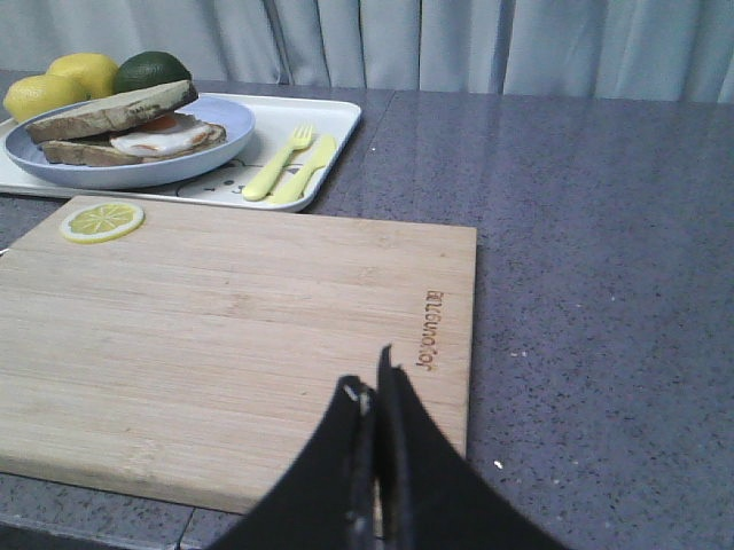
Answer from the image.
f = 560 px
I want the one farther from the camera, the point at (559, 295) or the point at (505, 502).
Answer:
The point at (559, 295)
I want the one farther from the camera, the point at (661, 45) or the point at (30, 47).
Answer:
The point at (30, 47)
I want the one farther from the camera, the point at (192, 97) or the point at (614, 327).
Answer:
The point at (192, 97)
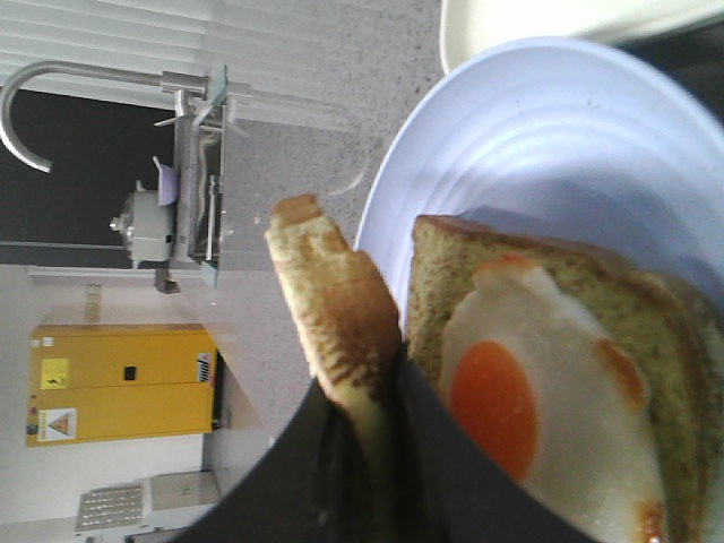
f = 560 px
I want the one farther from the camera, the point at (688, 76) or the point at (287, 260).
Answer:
The point at (688, 76)
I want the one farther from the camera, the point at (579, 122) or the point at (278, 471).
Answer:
The point at (579, 122)
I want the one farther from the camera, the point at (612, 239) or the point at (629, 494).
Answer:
The point at (612, 239)
